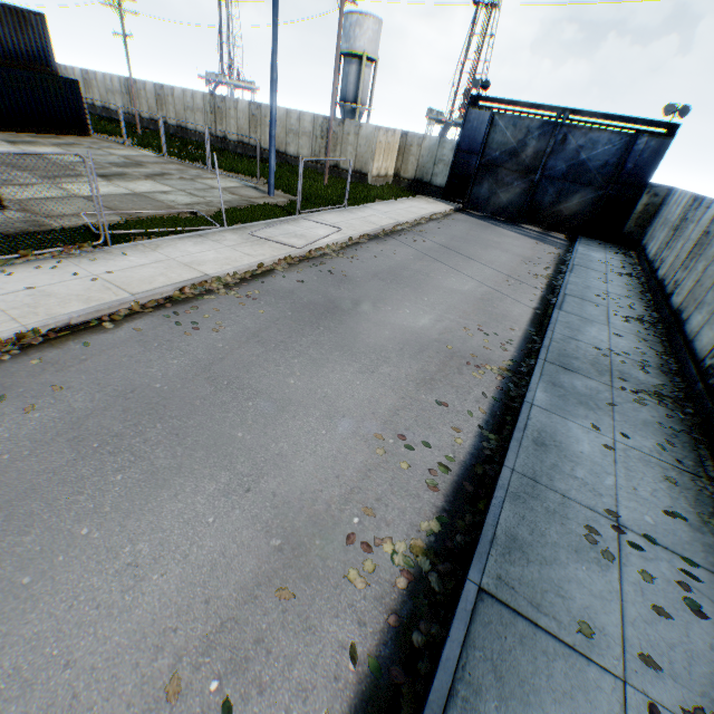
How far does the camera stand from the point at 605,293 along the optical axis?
500 inches

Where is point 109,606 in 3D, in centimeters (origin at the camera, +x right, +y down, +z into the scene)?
(-223, 225, 322)

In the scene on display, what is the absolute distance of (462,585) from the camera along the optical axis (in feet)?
12.3

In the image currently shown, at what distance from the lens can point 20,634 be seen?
9.75 feet

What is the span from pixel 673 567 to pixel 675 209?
58.8 ft

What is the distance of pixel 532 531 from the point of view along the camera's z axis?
431cm

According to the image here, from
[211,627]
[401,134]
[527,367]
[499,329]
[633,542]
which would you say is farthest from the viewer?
[401,134]

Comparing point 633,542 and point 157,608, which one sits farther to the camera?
point 633,542

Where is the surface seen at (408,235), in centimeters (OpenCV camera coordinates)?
(234, -545, 1608)

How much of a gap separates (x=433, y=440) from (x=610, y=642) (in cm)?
289

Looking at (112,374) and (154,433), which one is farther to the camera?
(112,374)

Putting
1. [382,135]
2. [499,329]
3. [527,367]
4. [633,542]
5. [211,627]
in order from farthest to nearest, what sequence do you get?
[382,135] → [499,329] → [527,367] → [633,542] → [211,627]

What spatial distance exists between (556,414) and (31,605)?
726 centimetres

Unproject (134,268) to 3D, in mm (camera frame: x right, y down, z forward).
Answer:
(-5314, -2118, 8523)

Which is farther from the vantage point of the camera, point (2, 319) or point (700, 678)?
point (2, 319)

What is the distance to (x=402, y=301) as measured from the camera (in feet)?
32.4

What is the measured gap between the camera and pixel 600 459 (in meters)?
5.57

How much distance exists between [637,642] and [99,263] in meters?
11.3

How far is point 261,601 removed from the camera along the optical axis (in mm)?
3438

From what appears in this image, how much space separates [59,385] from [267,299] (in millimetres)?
4452

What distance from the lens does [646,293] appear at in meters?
13.5

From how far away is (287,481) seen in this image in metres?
4.59

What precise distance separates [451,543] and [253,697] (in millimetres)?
2431
